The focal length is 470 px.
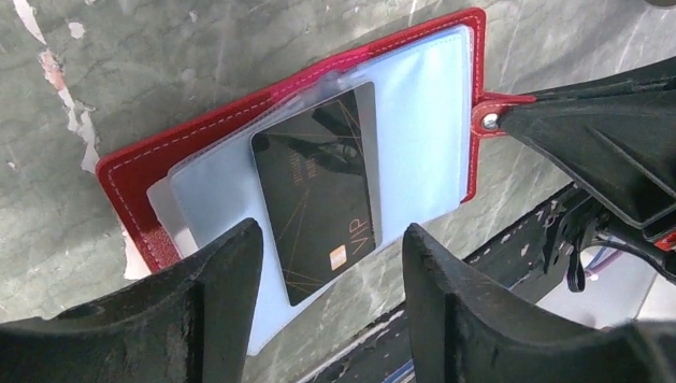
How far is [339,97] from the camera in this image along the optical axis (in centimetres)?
16.5

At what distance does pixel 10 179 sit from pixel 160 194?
40mm

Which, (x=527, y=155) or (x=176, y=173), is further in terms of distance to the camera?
(x=527, y=155)

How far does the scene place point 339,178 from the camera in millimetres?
182

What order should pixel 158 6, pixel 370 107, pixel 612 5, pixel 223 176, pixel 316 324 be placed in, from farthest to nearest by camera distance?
pixel 612 5 > pixel 316 324 > pixel 370 107 > pixel 223 176 > pixel 158 6

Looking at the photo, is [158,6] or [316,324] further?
[316,324]

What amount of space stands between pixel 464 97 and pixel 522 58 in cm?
6.3

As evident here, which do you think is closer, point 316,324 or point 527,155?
point 316,324

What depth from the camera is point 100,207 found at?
0.144 meters

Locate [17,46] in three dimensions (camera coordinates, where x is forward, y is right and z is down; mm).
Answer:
(113, -78, -35)

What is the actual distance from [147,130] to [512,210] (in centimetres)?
25.1

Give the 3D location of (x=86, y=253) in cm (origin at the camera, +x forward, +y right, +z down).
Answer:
(14.9, -7.9, 1.9)

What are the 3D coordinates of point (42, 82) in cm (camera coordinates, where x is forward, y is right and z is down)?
(11.9, -7.6, -2.8)

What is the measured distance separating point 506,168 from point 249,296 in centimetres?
20.4

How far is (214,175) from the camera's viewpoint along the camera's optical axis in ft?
0.480

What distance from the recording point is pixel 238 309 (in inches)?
4.72

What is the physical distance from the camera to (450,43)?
7.29 inches

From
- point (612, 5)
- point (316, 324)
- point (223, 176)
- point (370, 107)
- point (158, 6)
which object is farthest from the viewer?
point (612, 5)

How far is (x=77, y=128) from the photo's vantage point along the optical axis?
13.0cm

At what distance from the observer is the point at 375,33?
0.176 m

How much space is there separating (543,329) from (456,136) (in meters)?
0.155

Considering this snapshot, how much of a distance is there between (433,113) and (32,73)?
144mm

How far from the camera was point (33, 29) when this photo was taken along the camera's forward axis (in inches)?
4.45
